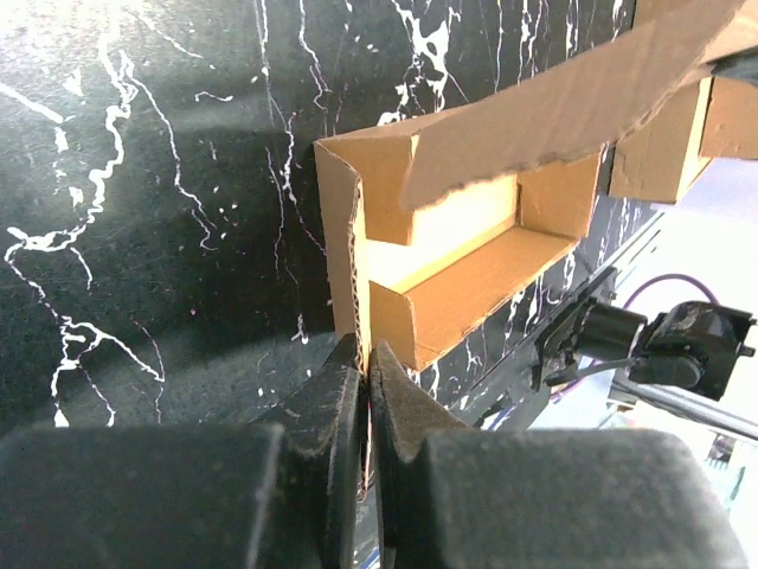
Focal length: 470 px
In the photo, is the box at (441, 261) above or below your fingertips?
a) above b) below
a) above
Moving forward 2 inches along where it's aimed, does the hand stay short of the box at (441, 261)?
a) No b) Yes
b) Yes
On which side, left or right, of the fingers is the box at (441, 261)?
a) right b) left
a) right
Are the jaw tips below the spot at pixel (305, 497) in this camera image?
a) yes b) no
b) no
